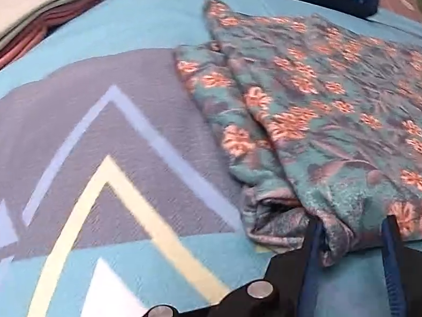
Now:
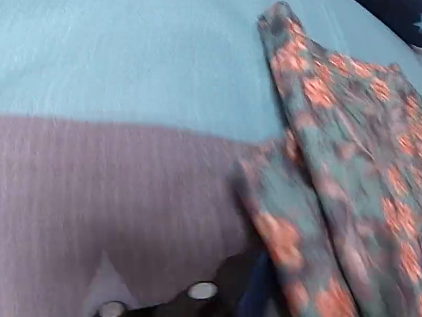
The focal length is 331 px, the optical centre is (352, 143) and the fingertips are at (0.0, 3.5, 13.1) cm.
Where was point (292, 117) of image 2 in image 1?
[212, 32]
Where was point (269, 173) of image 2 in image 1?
[190, 48]
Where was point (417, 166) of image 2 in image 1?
[338, 60]
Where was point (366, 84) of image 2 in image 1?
[285, 26]
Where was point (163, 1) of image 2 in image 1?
[147, 16]
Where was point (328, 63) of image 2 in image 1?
[249, 19]
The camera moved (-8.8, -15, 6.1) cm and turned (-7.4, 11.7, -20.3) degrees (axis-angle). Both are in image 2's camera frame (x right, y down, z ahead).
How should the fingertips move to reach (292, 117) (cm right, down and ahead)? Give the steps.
Same point in image 1: (212, 32)
Lens distortion: too large to triangulate
Estimated depth ≈ 14.5 cm
Right of the camera = (x - centre x) · depth / focal length = (292 - 352) · 14.5 / 331 = -2.6 cm
Down from the camera = (y - centre y) · depth / focal length = (117 - 143) · 14.5 / 331 = -1.1 cm
From the fingertips = (right, down, depth) - fingertips = (-2.6, -1.1, 14.5) - (0.0, 3.5, 13.1) = (-2.6, -4.6, 1.4) cm
If I closed now, would that point be between the fingertips? no
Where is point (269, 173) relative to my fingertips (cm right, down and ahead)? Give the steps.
Same point in image 1: (190, 48)
Lens distortion: too large to triangulate
Estimated depth ≈ 12.5 cm
Right of the camera = (x - centre x) · depth / focal length = (269 - 352) · 12.5 / 331 = -3.1 cm
Down from the camera = (y - centre y) · depth / focal length = (173 - 143) · 12.5 / 331 = 1.1 cm
From the fingertips = (right, down, depth) - fingertips = (-3.1, 1.1, 12.5) - (0.0, 3.5, 13.1) = (-3.1, -2.4, -0.6) cm
If I closed now, would that point be between the fingertips? no
